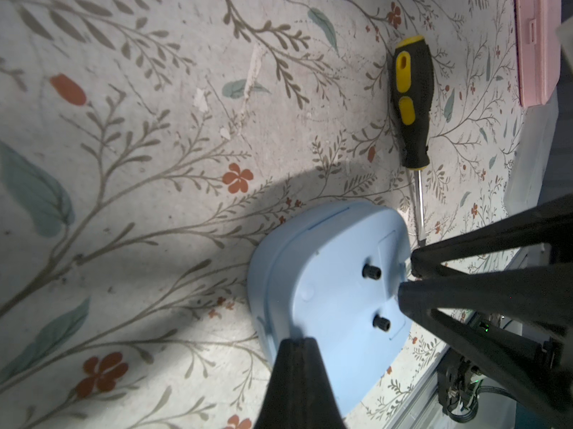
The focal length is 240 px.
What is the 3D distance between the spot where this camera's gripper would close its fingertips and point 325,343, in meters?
0.01

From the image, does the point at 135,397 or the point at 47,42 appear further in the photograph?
the point at 135,397

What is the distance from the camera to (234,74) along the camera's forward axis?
4.19 inches

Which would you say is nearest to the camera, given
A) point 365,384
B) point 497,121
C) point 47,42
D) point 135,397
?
point 47,42

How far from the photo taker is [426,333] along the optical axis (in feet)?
0.80

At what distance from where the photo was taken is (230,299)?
11.6 centimetres

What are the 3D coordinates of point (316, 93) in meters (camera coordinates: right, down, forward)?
(0.017, -0.063, 0.133)

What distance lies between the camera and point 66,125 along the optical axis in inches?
3.08

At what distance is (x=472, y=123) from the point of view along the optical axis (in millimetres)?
259

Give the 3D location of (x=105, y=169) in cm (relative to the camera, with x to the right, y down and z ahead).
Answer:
(-6.2, -1.5, 8.5)

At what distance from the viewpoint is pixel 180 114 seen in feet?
0.32

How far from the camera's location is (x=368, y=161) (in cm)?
16.4

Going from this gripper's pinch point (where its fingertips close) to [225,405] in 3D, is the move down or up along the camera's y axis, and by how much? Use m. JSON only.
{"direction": "down", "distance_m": 0.037}

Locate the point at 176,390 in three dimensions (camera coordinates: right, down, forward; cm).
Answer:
(-4.7, 7.1, 10.5)

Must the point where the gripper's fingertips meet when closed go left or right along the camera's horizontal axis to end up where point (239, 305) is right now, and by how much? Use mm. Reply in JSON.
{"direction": "left", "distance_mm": 26}

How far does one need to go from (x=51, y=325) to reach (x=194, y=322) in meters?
0.05

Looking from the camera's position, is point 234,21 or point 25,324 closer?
point 25,324

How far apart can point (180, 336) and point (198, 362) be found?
0.62 inches

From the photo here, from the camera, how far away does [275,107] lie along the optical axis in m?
0.12

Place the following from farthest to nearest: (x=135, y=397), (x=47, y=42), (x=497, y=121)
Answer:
(x=497, y=121)
(x=135, y=397)
(x=47, y=42)

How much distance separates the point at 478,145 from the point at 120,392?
36.8cm

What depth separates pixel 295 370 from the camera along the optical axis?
76 mm

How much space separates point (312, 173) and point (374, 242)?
0.05 metres

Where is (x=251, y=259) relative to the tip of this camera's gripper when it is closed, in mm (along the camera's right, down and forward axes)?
(-21, -30, 25)

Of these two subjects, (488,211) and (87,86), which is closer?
(87,86)

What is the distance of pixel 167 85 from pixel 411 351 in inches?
10.71

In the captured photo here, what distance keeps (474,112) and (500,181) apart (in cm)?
13.5
